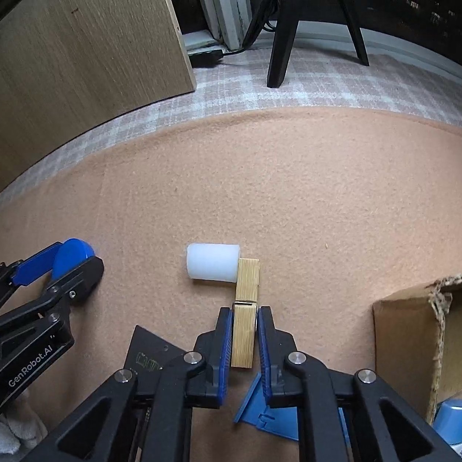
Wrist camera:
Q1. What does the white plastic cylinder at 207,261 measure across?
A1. 0.020 metres

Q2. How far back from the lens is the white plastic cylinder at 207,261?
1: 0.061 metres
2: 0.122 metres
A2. 2: 0.122 metres

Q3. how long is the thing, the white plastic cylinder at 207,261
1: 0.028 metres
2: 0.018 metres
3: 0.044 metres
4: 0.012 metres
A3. 1: 0.028 metres

